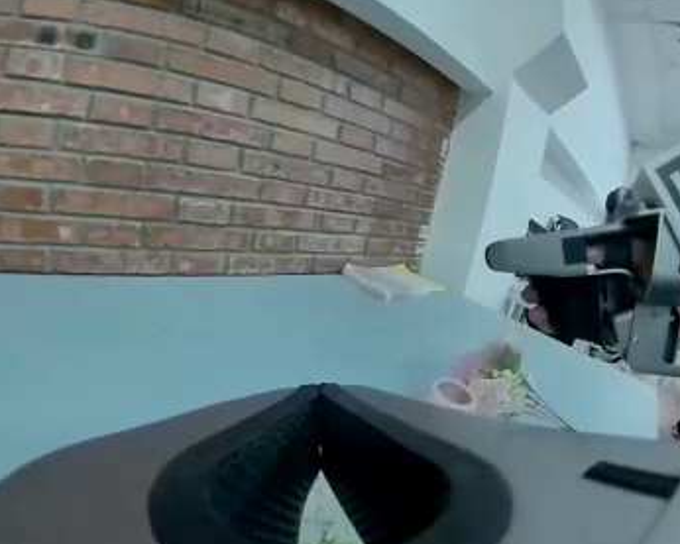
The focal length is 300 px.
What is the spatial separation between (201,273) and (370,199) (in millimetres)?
504

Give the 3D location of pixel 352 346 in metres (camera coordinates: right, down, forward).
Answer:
(0.022, 0.126, 0.496)

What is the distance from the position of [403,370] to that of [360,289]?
1.108ft

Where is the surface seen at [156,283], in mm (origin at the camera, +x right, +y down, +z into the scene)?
(-366, 30, 533)

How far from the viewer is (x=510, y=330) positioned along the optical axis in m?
0.700

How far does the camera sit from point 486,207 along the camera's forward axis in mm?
897

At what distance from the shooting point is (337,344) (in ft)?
1.613

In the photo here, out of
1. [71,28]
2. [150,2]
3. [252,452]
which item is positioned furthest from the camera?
[150,2]

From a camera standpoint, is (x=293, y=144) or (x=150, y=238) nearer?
(x=150, y=238)

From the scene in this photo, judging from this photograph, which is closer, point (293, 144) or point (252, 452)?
point (252, 452)

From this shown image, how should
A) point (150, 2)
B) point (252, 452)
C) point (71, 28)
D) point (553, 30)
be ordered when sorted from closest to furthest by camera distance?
point (252, 452) → point (71, 28) → point (150, 2) → point (553, 30)

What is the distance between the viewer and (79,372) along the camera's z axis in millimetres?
269

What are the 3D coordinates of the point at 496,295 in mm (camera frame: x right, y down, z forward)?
(635, 104, 1156)

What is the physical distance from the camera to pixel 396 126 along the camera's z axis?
803mm

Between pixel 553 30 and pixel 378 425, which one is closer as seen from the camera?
pixel 378 425

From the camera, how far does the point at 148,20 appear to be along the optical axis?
0.364 metres

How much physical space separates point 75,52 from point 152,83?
0.156m

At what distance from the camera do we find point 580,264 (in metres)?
0.179

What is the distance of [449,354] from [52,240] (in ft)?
2.536

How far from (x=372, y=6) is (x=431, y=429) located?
2.485 feet

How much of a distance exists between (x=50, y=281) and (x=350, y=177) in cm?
72.8

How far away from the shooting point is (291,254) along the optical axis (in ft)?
2.450

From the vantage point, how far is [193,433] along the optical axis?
7.1 cm
